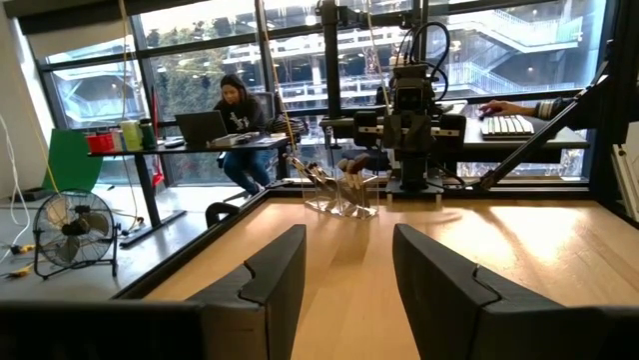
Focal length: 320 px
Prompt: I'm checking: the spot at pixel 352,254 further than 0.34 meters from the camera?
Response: yes

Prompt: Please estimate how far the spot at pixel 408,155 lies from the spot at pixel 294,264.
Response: about 0.680 meters

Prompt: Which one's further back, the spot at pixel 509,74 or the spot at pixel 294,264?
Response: the spot at pixel 509,74

